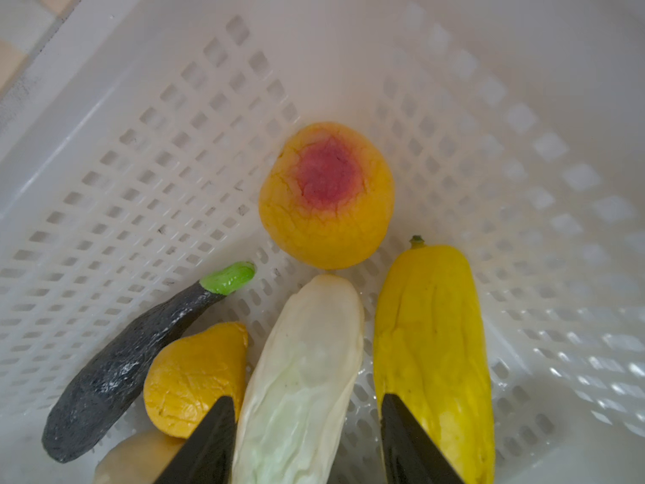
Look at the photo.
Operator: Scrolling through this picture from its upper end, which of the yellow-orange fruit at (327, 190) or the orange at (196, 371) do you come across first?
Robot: the yellow-orange fruit
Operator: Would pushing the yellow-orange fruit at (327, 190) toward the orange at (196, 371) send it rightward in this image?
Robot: no
